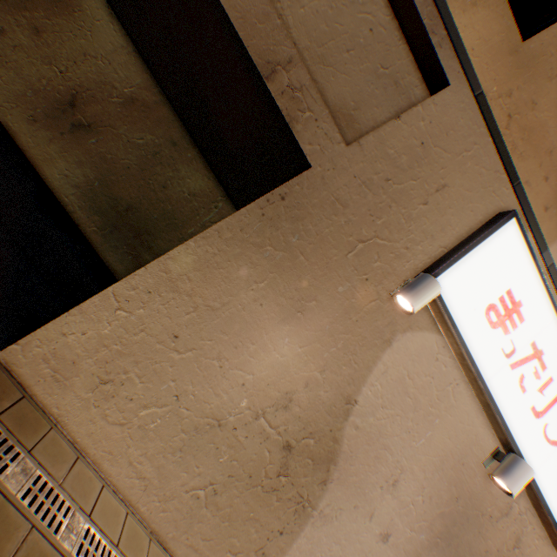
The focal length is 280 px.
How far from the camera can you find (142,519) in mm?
2627

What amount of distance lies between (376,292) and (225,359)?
1.82 m

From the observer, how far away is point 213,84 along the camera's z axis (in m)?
3.88

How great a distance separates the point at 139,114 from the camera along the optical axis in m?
6.50

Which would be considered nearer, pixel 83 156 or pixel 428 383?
pixel 428 383

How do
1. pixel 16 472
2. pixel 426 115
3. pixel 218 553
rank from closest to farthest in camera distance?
pixel 16 472, pixel 218 553, pixel 426 115

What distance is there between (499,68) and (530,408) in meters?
4.38

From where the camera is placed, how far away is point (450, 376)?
3.52 metres

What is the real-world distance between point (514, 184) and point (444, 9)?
231 centimetres

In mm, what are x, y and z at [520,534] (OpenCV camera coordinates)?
(3423, 3633, 3947)

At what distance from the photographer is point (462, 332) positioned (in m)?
3.25

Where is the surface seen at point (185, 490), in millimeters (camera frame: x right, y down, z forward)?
(-905, 2070, 2721)

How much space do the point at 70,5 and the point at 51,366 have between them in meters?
8.08

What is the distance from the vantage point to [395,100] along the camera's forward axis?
3.50 m

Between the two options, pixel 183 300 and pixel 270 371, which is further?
pixel 270 371

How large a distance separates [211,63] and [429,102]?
9.00 feet

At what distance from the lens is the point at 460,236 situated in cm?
349

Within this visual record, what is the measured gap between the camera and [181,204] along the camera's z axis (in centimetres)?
681

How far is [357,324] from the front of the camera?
3.15 meters

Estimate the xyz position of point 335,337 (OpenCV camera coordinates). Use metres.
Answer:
(0.63, 0.65, 3.08)

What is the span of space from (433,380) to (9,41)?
10073mm

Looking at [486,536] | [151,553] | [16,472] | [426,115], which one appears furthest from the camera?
[486,536]

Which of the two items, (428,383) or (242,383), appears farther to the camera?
(428,383)
